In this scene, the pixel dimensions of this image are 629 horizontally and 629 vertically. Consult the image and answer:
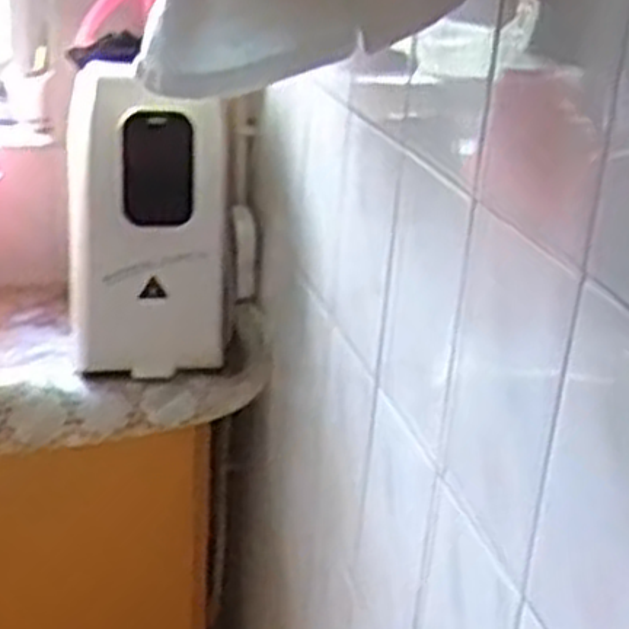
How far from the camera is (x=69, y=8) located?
4.882 feet

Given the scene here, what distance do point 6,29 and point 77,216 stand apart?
0.51 metres

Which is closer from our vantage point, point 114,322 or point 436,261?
point 436,261

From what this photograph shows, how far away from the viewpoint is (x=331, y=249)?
1037mm

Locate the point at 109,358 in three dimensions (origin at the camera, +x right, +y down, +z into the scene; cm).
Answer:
(-24.6, 5.3, 130.5)

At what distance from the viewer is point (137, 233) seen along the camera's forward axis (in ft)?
4.01

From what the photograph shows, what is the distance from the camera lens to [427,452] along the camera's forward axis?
30.99 inches

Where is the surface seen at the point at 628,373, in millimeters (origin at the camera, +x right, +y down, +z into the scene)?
(143, 27, 511)

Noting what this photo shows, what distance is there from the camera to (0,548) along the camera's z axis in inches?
51.87

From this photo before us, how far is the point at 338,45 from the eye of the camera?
0.69 metres

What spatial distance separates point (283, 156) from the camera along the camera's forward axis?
3.880ft

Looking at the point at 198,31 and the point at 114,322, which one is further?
the point at 114,322

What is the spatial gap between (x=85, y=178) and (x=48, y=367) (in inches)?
10.79

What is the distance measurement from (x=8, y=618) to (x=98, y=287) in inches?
17.63

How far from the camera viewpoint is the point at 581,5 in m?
0.62

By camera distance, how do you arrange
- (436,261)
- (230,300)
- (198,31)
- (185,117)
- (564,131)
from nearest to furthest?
(564,131) → (198,31) → (436,261) → (185,117) → (230,300)

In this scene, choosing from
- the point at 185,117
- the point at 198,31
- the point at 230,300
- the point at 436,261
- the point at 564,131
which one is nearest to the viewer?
the point at 564,131

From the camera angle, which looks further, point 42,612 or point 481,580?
point 42,612

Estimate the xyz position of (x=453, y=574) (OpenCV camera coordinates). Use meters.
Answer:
(0.092, 0.173, 0.738)

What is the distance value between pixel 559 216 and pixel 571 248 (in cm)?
2.0

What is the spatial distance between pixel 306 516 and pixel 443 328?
42.6 cm

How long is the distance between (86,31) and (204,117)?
1.224 feet

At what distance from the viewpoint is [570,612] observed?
0.59 metres
